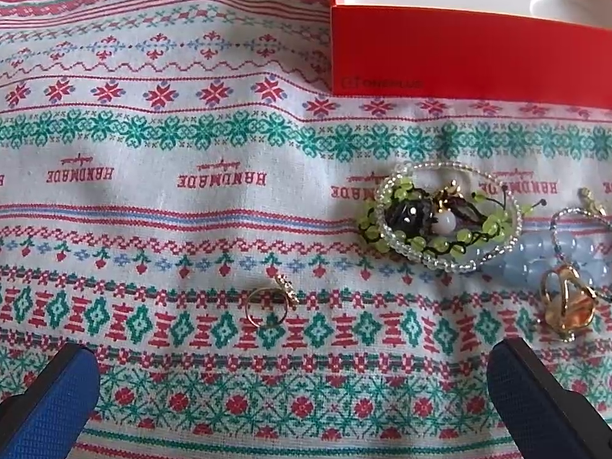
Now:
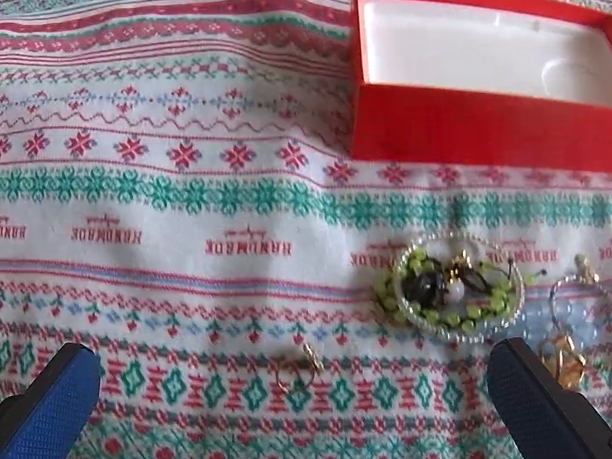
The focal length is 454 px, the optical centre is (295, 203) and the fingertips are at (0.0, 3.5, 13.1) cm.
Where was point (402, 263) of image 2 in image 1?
[385, 192]
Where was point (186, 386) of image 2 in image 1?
[152, 324]
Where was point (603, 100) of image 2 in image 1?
[595, 25]
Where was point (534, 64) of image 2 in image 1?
out of view
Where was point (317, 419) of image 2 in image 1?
[290, 355]
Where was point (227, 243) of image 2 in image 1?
[200, 177]
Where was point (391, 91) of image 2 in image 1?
[366, 12]
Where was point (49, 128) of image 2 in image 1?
[30, 79]
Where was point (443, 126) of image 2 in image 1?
[426, 53]
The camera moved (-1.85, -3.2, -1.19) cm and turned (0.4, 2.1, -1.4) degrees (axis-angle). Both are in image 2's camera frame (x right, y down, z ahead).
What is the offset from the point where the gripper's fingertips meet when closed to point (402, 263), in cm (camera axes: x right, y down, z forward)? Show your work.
Match in image 1: (385, 192)
Lens distortion: small
Corrected for the turn = (385, 192) rotated by (-0.4, -2.1, 1.4) degrees = (368, 197)
Parallax in y = 197 - 263 = -66 px
Pixels from centre = 197 - 203 = -6 px
Depth = (focal length * move down - pixels from centre * move ahead) / parallax = (454 * (-3.2) - (-6) * (-1.19)) / (-66) = (-1452.8 - 7.14) / (-66) = -1459.94 / (-66) = 22.1 cm
Right of the camera = (x - centre x) * depth / focal length = (402 - 295) * 22.1 / 454 = 5.2 cm
Down from the camera = (y - centre y) * depth / focal length = (263 - 203) * 22.1 / 454 = 2.9 cm
Offset = (right, down, depth) - fingertips = (5.2, 2.9, 22.1) - (0.0, 3.5, 13.1) = (5.2, -0.6, 9.0) cm
Between the fingers? no
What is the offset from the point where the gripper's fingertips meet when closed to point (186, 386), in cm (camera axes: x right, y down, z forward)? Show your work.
Match in image 1: (152, 324)
Lens distortion: too large to triangulate
Depth ~ 18.4 cm
Right of the camera ~ -4.8 cm
Down from the camera ~ 8.1 cm
Offset = (right, down, depth) - fingertips = (-4.8, 8.1, 18.4) - (0.0, 3.5, 13.1) = (-4.8, 4.6, 5.3) cm
Between the fingers? no
